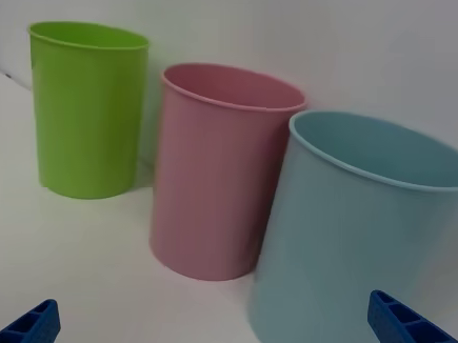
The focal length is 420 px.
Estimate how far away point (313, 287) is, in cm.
36.1
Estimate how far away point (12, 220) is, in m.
0.529
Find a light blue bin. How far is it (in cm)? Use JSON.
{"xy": [352, 250], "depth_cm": 32.9}
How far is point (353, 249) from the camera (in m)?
0.329
